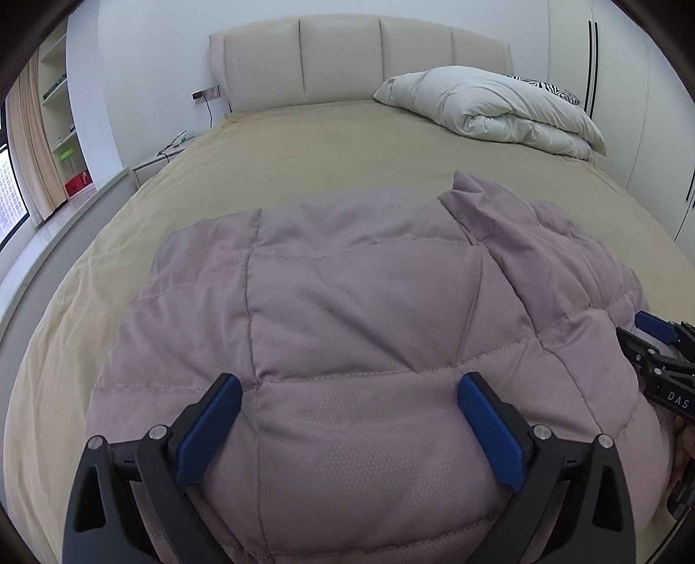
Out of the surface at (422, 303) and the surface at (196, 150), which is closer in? the surface at (422, 303)
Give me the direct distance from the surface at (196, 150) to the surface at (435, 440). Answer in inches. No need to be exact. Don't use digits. thirty-eight inches
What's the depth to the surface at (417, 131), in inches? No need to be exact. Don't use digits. twenty-six inches
